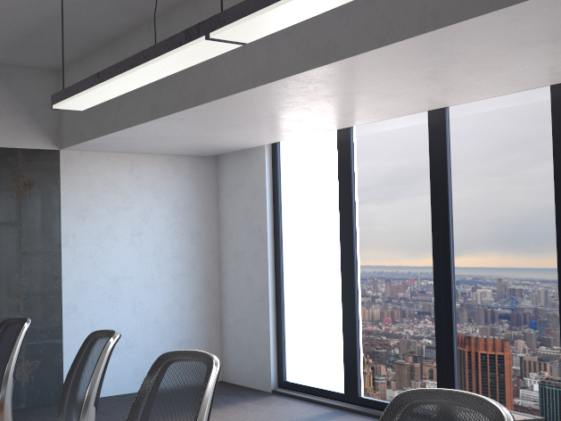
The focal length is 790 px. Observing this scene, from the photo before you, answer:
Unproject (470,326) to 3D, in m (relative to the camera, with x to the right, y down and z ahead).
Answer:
(1.47, 0.89, 6.18)

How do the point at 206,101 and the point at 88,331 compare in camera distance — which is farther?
the point at 88,331

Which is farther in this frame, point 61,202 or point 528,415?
point 61,202

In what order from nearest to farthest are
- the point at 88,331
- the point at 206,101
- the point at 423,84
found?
1. the point at 423,84
2. the point at 206,101
3. the point at 88,331

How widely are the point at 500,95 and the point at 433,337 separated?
2.00 m

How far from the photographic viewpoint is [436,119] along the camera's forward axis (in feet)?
21.1

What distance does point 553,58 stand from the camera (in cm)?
455

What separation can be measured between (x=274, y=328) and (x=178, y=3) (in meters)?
3.67

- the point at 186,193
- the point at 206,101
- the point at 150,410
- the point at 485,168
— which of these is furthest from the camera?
the point at 186,193

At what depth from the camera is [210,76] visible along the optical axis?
556 cm

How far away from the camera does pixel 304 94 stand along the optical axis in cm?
538

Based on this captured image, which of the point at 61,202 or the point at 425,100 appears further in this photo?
the point at 61,202

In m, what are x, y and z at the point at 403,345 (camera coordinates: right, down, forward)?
(1.04, 1.15, 6.75)

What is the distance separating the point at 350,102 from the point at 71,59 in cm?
315

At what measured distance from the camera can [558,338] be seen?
5547 mm

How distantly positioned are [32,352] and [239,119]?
128 inches

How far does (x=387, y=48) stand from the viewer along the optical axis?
165 inches

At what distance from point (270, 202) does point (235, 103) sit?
106 inches

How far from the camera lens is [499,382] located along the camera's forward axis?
596 centimetres

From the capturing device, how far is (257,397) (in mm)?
7919

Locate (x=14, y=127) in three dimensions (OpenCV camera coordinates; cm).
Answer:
(-261, -82, 769)

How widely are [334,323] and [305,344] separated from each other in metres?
0.52

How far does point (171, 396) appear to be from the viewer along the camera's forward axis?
2609mm
